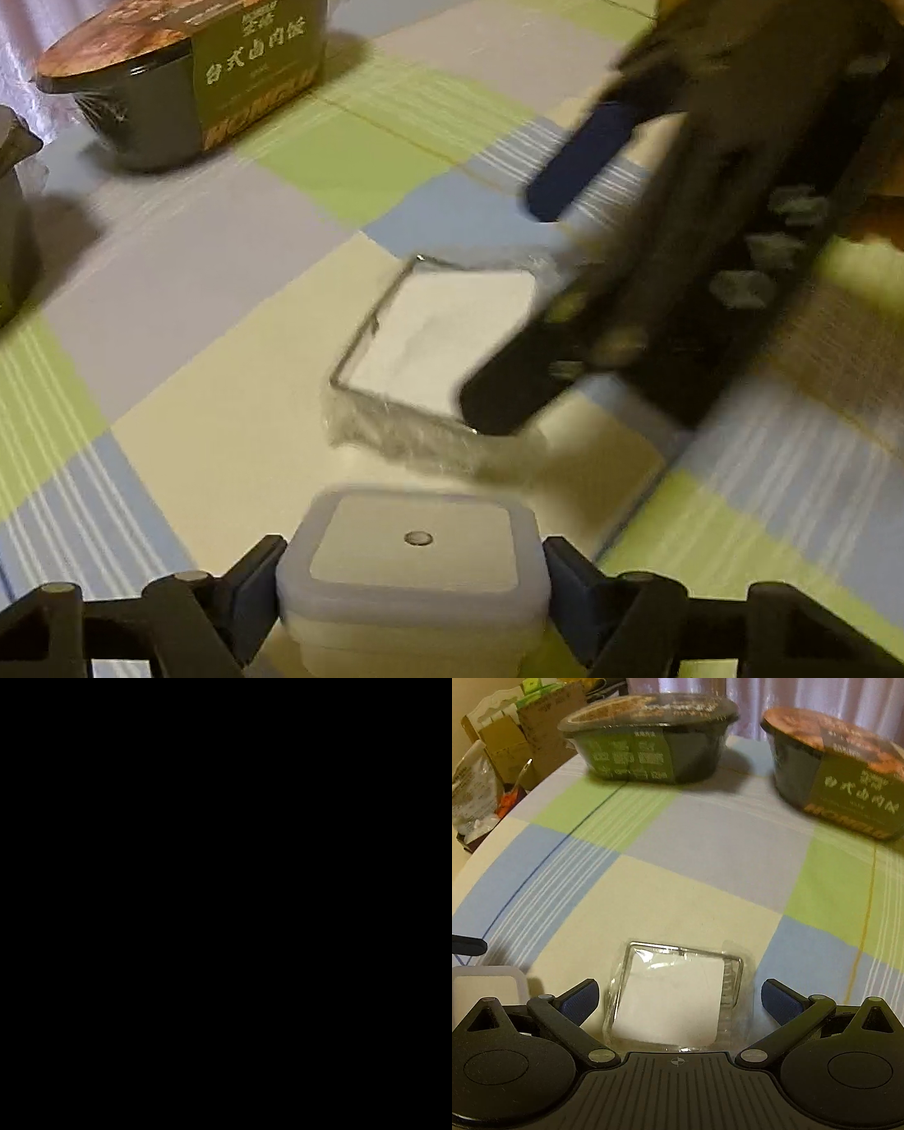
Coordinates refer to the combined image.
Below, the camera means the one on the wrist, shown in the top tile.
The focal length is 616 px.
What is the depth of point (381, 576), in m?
0.124
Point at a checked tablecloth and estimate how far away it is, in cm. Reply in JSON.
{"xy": [233, 303], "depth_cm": 25.8}
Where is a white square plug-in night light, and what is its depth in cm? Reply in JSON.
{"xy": [414, 559], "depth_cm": 13.1}
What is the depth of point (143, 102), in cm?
27.1
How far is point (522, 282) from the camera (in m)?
0.199
